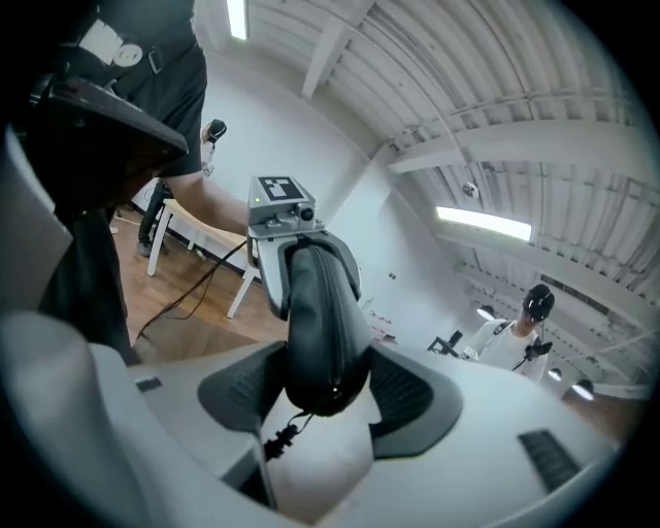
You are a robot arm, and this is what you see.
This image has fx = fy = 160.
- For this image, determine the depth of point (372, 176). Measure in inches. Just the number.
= 82.7
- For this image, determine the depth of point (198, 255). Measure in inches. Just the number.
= 79.1
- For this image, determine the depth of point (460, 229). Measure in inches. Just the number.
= 98.8
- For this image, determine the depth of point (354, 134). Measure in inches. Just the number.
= 78.0
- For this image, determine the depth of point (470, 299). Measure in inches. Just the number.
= 172.0
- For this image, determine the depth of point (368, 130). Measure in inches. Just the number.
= 78.3
